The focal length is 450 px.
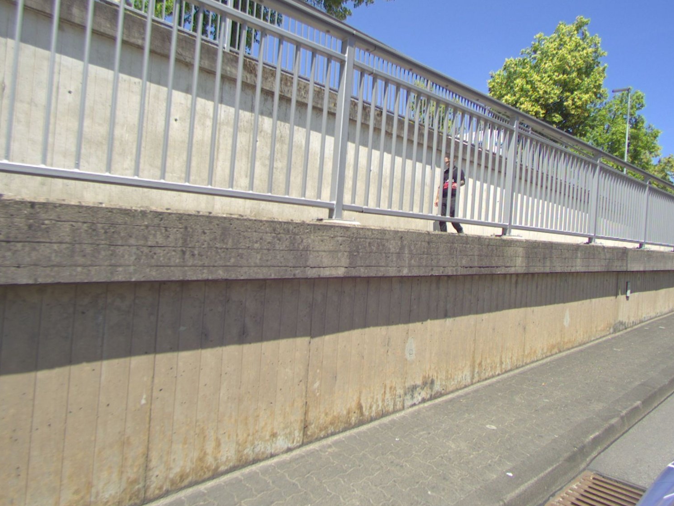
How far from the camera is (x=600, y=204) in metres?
6.41

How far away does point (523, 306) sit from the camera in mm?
4829

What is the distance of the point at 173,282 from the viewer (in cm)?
222

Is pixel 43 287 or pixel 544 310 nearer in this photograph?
pixel 43 287

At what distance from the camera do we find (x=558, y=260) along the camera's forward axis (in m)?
5.14

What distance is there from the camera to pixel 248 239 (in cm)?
243

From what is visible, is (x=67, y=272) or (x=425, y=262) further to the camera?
(x=425, y=262)

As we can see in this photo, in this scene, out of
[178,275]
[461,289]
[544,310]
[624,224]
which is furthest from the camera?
[624,224]

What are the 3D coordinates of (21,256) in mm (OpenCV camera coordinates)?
(-1243, 12, 1723)

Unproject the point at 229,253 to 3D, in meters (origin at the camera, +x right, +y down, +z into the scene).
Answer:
(-0.57, 0.00, 2.36)

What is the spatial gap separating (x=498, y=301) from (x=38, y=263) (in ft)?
12.8

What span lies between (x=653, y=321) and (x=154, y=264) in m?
8.55

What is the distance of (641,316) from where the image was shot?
762 centimetres

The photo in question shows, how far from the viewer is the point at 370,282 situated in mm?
3213

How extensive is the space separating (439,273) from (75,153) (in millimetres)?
4298

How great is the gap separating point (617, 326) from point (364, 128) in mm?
5775

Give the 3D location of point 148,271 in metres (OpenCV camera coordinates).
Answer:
(-0.88, 0.08, 2.06)

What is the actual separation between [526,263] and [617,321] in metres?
3.23

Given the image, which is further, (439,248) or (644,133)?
(644,133)

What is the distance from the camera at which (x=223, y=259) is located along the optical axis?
233 cm

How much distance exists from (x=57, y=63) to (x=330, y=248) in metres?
1.69

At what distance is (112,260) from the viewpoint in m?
1.97

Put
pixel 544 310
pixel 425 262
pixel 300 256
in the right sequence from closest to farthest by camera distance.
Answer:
pixel 300 256, pixel 425 262, pixel 544 310
